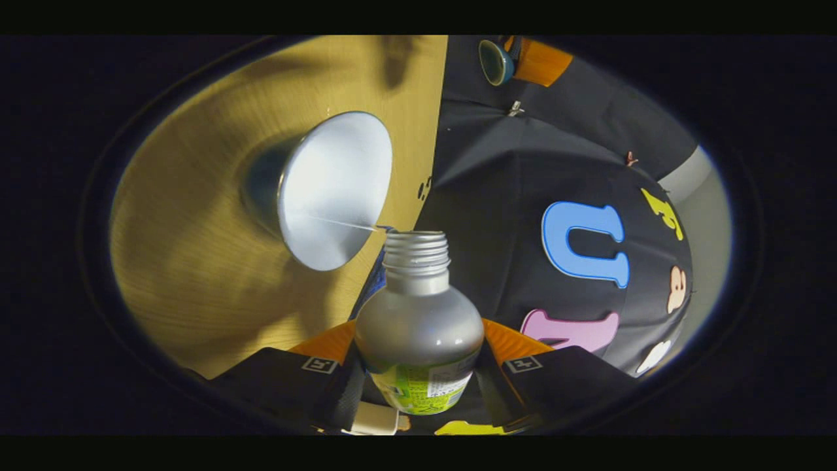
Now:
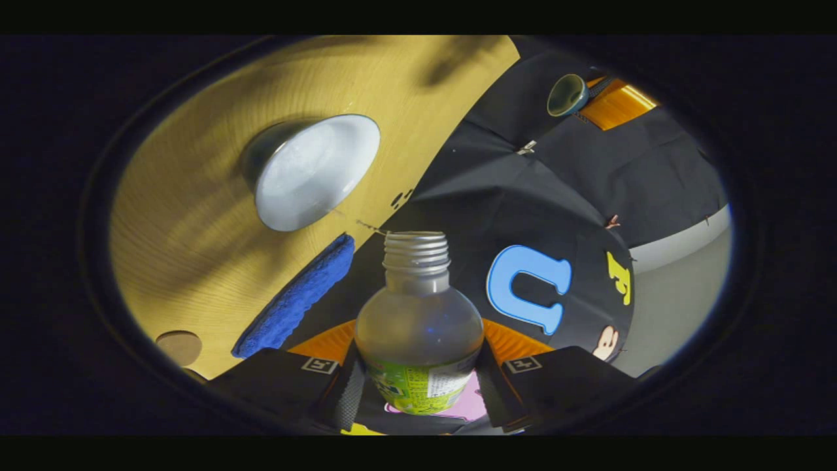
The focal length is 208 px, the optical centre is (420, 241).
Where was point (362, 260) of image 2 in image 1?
hidden
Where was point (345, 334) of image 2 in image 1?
on the gripper
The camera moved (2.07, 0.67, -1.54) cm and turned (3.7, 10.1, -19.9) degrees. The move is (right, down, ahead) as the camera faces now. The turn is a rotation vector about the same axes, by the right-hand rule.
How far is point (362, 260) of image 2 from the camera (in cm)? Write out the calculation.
Match in image 1: hidden, so can't triangulate
Depth by eye ≈ 54.0 cm
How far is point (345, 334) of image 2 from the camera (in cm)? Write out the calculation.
Match in image 1: it moves with the camera, so can't triangulate
Depth by eye ≈ 10.2 cm
